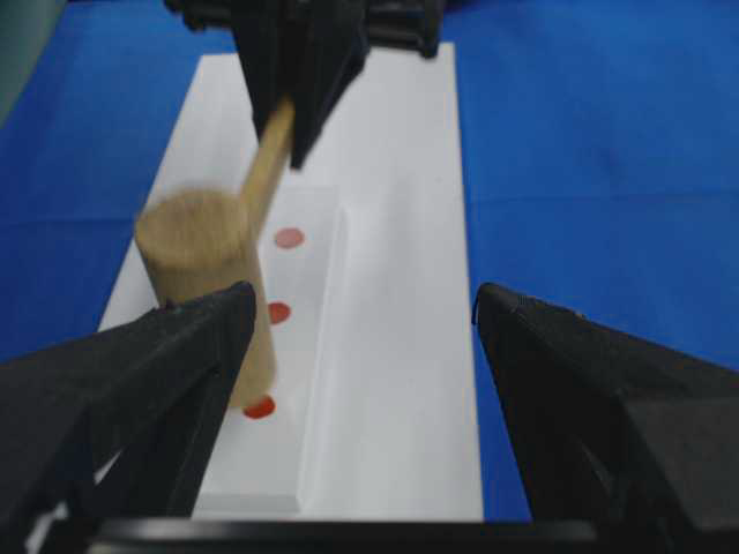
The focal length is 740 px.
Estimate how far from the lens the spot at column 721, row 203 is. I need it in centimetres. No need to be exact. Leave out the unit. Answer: 47
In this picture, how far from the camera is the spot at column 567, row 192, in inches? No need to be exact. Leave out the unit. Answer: 19
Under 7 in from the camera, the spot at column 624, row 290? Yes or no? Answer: No
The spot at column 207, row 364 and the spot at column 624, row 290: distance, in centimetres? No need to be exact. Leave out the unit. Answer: 34
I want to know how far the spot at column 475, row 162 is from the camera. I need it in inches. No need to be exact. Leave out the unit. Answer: 20
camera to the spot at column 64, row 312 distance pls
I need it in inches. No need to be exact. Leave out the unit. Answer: 18
